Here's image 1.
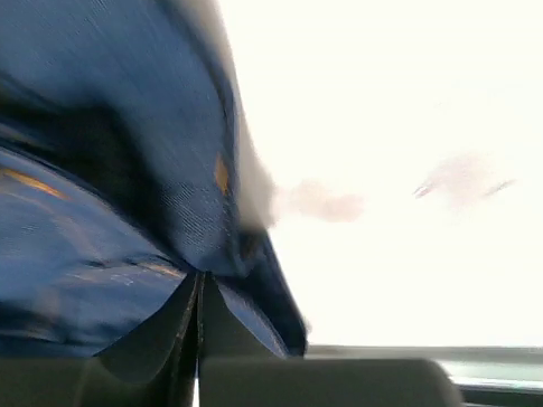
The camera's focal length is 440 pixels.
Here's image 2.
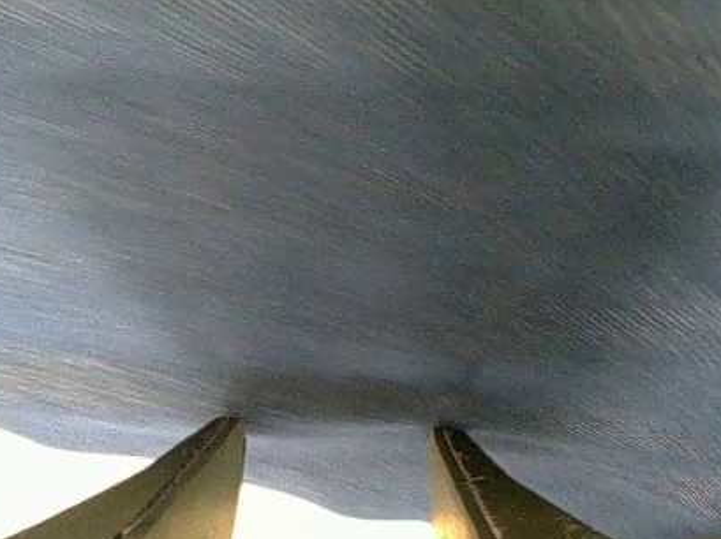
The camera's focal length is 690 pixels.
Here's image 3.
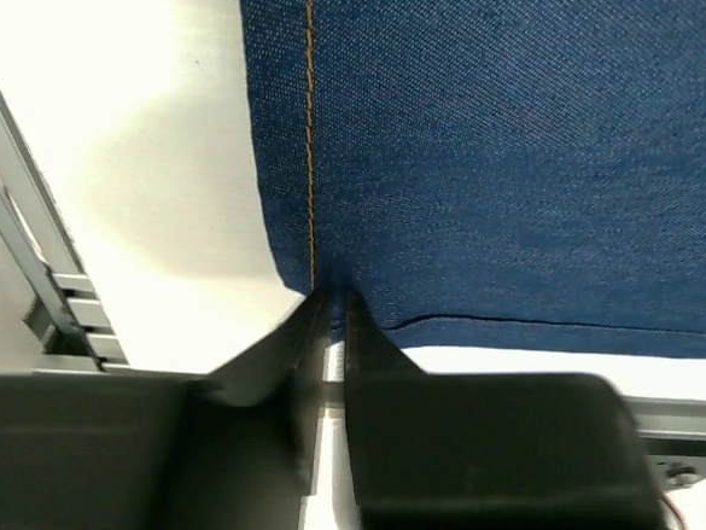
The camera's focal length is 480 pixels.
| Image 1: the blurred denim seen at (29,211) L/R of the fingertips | Left. |
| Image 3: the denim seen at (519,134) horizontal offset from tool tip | Right 1.9 inches. |
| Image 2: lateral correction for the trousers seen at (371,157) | Right 0.3 inches. |
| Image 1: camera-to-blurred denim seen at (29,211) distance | 7.1 inches. |
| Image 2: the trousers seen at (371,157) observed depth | 3.4 inches. |
